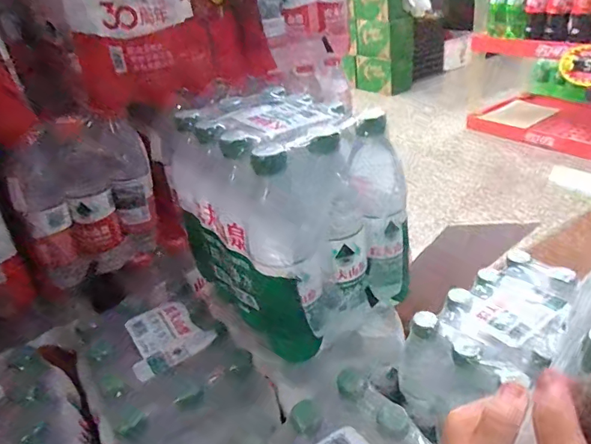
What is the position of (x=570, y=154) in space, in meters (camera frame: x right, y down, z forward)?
(1.208, -0.298, 2.019)

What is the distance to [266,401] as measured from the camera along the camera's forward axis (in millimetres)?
545

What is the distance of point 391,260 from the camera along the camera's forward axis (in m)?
0.517

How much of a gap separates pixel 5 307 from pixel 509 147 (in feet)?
6.937

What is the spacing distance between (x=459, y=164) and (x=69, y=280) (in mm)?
1758

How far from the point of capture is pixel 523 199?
1.745 m

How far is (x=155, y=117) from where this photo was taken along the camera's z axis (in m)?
0.752

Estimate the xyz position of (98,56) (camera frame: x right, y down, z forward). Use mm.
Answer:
(-274, -230, 659)

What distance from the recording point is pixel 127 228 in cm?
73.3

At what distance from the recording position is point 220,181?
49.5 centimetres

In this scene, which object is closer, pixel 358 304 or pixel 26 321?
pixel 358 304

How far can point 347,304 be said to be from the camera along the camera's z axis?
0.503 meters

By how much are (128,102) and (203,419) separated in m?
0.467

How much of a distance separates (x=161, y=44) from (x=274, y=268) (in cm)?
44.7

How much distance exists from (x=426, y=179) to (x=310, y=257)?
1577mm

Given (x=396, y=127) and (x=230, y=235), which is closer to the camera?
(x=230, y=235)

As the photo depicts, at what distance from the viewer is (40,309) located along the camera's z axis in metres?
0.693

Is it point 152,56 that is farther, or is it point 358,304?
point 152,56

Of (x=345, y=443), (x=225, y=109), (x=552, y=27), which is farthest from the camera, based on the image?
(x=552, y=27)

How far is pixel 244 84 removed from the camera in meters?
0.819

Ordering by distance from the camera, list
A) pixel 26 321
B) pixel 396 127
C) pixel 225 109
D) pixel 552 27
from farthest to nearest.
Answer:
pixel 396 127, pixel 552 27, pixel 26 321, pixel 225 109

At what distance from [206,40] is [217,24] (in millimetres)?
31

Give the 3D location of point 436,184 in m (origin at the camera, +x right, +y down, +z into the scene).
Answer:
(0.574, -0.152, 1.888)
